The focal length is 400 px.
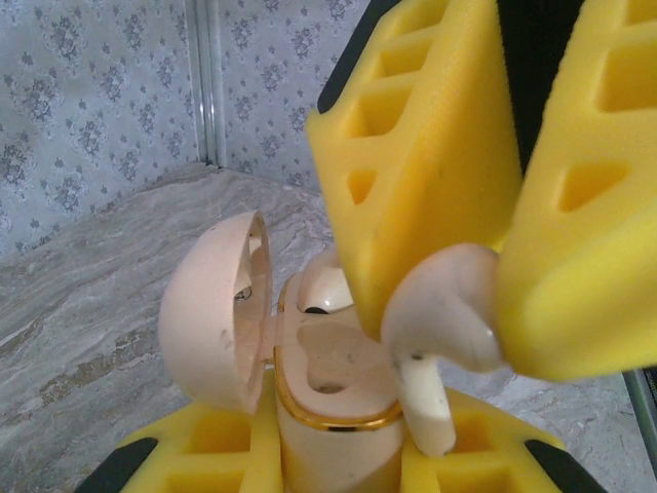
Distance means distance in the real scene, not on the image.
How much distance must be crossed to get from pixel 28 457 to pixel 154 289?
20.0 centimetres

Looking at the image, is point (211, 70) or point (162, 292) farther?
point (211, 70)

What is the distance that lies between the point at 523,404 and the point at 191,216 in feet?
1.617

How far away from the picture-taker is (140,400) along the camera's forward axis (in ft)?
1.147

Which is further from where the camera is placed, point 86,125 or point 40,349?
point 86,125

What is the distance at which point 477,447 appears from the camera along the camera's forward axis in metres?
0.063

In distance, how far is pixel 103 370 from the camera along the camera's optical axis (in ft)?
1.211

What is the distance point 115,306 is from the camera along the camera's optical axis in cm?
43.7

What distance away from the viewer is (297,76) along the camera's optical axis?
69.4cm

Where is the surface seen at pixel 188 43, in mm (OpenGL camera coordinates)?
(-244, 358, -705)

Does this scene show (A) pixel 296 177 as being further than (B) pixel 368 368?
Yes

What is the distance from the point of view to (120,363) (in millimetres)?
379

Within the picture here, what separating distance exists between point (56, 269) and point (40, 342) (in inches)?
4.60

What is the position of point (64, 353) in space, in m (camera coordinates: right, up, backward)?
(-0.250, -0.102, -0.380)

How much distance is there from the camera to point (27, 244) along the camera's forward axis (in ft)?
1.688

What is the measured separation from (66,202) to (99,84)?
172 millimetres

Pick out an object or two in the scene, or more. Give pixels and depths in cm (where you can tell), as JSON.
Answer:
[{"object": "earbud", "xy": [452, 318]}, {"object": "charging case", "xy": [329, 411], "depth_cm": 5.4}]

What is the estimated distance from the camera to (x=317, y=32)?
645 mm
